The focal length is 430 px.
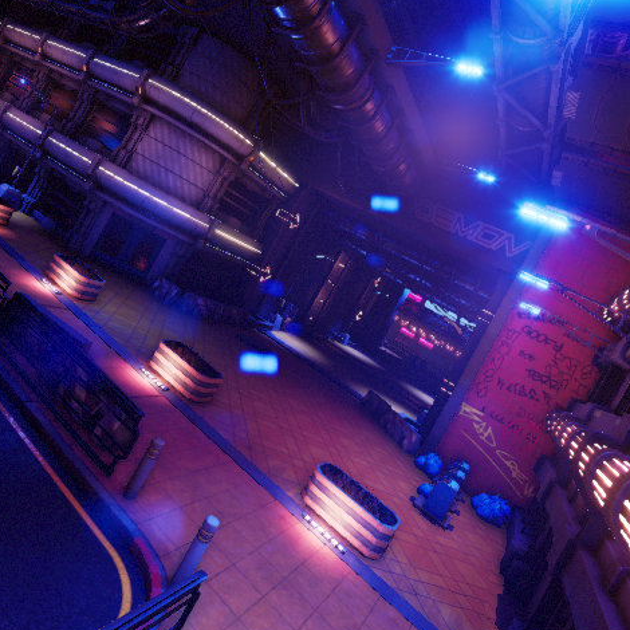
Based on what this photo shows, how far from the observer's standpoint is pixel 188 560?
6592 mm

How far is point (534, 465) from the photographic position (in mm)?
16983

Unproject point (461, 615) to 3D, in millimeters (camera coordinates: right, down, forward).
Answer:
(3168, 6373, 9789)

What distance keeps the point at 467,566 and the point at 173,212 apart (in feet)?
58.5

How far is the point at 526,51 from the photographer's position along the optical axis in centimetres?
1242

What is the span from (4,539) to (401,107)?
16.9 m

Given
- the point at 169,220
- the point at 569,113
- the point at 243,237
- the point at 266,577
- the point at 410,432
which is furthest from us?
the point at 243,237

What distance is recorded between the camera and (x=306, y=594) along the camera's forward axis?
794 centimetres

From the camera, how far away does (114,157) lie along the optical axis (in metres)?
20.6

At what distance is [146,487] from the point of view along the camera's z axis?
27.3 ft

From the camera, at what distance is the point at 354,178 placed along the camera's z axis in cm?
2404

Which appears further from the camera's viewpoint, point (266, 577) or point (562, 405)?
point (562, 405)

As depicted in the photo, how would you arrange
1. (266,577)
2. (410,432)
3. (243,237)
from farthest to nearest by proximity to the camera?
1. (243,237)
2. (410,432)
3. (266,577)

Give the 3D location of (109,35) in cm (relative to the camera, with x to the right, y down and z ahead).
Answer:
(-1171, -1598, 2337)

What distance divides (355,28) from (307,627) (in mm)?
14370

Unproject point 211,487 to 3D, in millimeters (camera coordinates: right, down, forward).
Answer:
(-2122, 3488, 9355)

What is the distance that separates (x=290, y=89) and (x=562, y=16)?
1447cm

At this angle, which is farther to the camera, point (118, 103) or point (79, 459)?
point (118, 103)

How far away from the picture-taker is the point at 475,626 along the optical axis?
9677 millimetres

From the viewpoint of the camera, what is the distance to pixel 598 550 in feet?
25.1

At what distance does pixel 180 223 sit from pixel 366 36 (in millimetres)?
12165

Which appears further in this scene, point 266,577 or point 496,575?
point 496,575

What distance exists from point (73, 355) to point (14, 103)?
25247mm
